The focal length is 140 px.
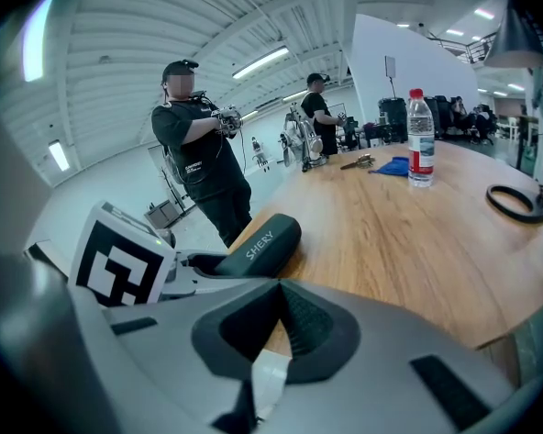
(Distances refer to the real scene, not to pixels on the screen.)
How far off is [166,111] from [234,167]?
541 mm

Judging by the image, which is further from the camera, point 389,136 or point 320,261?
point 389,136

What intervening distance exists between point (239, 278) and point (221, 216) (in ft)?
2.781

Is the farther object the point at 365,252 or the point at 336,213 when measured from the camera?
the point at 336,213

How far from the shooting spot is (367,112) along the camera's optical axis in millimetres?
2003

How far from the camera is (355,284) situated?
143 millimetres

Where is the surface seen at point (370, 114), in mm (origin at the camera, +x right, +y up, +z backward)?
(1974, 2054, -1997)

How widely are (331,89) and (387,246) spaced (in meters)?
5.893

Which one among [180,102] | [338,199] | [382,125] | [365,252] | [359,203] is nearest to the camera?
[365,252]

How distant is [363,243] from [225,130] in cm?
88.1

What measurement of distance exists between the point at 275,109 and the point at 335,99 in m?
2.280

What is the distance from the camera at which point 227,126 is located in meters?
0.707

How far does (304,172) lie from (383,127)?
1.499 metres

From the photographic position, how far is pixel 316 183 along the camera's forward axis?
0.467 metres

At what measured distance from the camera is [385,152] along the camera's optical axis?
20.85 inches

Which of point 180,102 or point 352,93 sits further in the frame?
point 352,93

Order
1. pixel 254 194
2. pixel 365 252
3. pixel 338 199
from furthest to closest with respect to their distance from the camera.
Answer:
pixel 254 194 > pixel 338 199 > pixel 365 252

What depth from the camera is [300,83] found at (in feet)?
11.836

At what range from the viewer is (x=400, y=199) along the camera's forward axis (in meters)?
0.230

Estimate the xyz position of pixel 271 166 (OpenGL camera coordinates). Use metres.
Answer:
(-0.016, 1.325, -3.496)

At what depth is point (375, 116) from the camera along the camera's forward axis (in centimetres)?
196.9

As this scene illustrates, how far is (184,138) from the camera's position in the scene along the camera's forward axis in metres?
0.597

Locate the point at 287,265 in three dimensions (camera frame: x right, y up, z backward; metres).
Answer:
(0.025, -0.077, -0.212)
